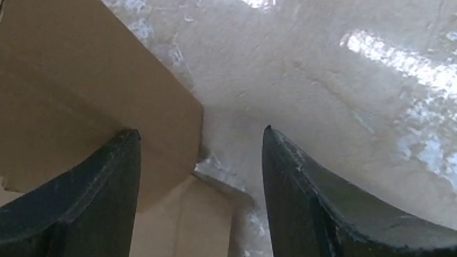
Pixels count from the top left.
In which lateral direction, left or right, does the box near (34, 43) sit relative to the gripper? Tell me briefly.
left
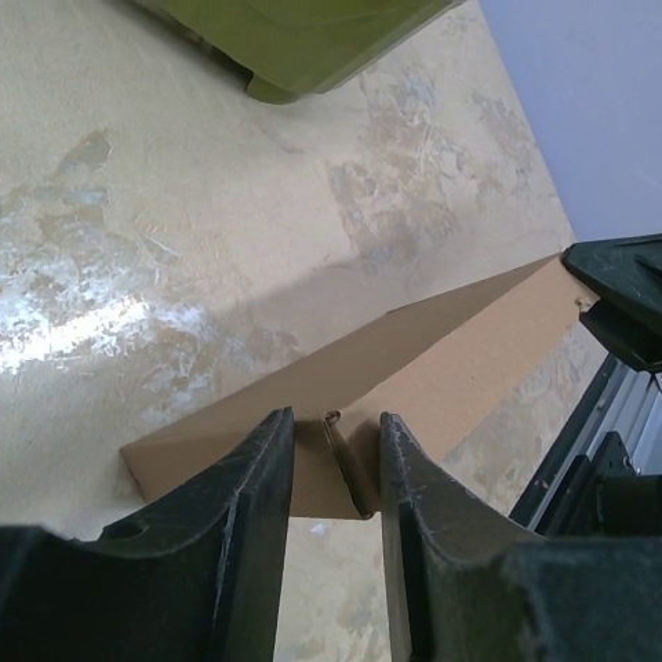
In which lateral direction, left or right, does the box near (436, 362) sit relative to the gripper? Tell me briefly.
right
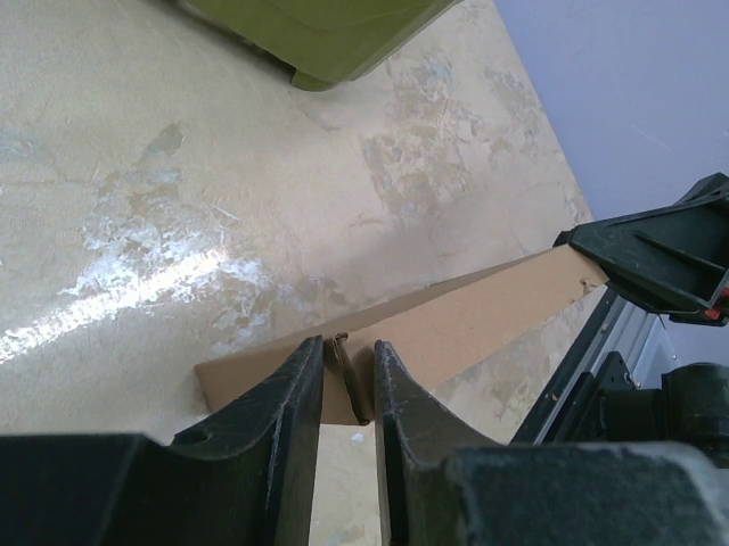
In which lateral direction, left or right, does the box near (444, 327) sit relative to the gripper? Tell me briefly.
right
